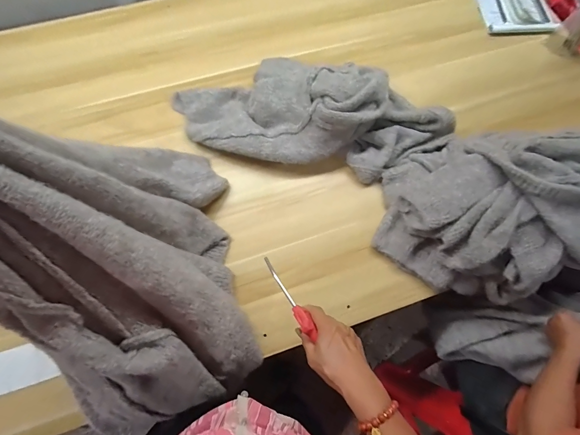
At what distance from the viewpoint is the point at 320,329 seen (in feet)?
1.43

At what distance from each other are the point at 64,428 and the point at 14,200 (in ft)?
1.57

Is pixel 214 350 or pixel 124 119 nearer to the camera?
pixel 214 350

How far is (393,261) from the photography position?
2.126 ft

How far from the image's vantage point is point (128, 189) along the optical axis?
445mm

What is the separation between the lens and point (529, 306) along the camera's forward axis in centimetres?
65.3

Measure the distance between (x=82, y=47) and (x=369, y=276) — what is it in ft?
3.00

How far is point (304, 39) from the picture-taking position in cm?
85.3

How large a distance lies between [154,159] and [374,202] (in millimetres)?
481

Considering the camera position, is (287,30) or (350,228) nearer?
(350,228)

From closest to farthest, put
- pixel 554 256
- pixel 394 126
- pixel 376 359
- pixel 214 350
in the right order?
1. pixel 214 350
2. pixel 554 256
3. pixel 394 126
4. pixel 376 359

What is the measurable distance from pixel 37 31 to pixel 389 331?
60.59 inches

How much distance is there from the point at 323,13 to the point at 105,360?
0.95 metres

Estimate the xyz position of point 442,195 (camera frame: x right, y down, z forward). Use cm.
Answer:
(30.1, -4.3, 59.1)

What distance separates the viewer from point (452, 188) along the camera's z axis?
598mm

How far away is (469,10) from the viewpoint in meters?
0.85

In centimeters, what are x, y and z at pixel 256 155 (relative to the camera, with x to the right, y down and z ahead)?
(-7.5, -13.9, 67.5)

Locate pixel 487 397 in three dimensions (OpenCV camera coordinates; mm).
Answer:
(452, 412, 689)

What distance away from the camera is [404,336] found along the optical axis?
4.256ft

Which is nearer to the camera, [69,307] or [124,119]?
[69,307]

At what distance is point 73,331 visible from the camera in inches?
15.44

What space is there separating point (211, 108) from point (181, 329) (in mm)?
502

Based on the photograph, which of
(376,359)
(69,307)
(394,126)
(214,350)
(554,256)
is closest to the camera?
(69,307)
